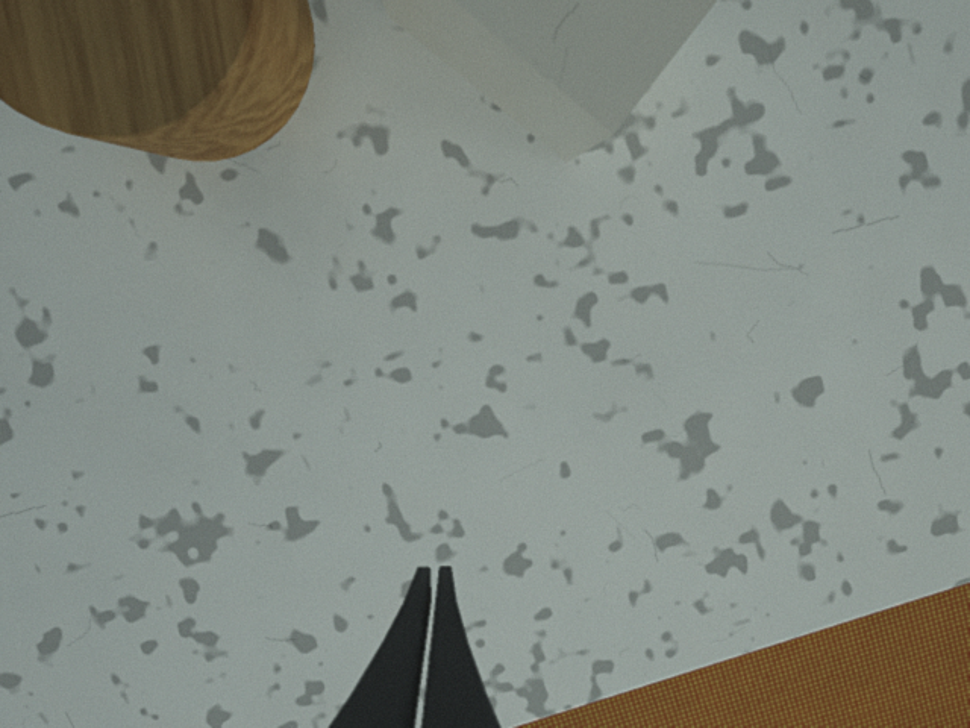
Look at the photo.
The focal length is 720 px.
Operator: How should I move — left/right, up/down — so the gripper aims at the cylinder? No need to be exact. Tell me briefly.
Robot: Jog 48 millimeters to the left and 96 millimeters up.
Operator: Specify the displacement of the fingertips to pixel (358, 345), resolved along the gripper's left-right, up-down and forward-back axes. No need to be exact. Tell me briefly.
Robot: Roughly 22 millimeters to the left, 40 millimeters up and 52 millimeters forward.
Operator: If we only count the gripper's forward direction, how far is pixel (864, 458) from the fingertips? No need to be exact. Tell me briefly.
Robot: 55 millimeters more.
